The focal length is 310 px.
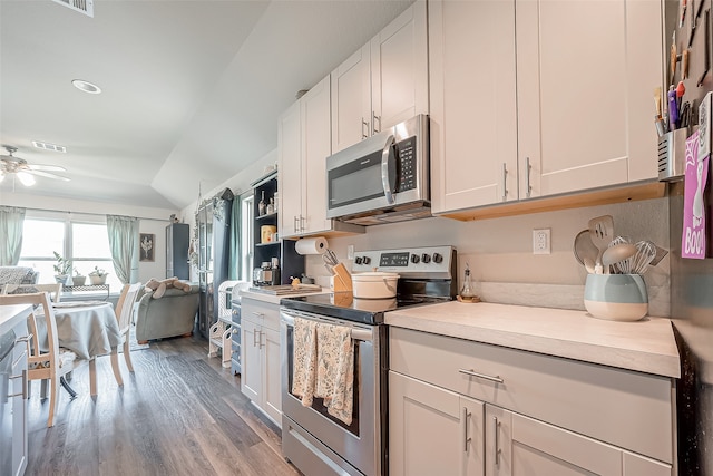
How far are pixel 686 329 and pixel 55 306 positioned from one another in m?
4.27

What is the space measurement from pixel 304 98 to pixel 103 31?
1.37 meters

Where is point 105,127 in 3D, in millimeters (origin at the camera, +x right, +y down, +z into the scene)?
(-2897, -1272, 3523)

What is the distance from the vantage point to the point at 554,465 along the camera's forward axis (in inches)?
32.4

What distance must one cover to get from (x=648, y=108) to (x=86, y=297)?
7923 mm

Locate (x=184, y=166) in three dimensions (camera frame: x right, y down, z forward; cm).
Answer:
(-272, -112, 482)

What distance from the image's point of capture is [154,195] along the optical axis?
662cm

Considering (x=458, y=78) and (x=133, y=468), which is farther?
(x=133, y=468)

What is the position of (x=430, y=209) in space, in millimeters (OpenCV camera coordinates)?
(389, -152, 1606)

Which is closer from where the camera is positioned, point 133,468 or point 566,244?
point 566,244

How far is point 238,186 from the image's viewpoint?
452 centimetres

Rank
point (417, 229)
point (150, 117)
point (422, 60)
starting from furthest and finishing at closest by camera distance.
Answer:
point (150, 117)
point (417, 229)
point (422, 60)

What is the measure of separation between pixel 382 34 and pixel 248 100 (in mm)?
1613

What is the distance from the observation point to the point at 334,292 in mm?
1987

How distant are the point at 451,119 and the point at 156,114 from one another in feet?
10.6

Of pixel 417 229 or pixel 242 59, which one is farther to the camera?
pixel 242 59

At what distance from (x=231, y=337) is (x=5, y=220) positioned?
5709 mm

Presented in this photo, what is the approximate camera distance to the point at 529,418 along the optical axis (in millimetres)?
866

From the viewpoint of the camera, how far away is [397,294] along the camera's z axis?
1.83 m

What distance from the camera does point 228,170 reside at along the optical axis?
14.7 ft

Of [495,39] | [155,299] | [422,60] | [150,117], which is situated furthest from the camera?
[155,299]

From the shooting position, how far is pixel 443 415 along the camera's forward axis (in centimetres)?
106

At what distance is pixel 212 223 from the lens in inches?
178
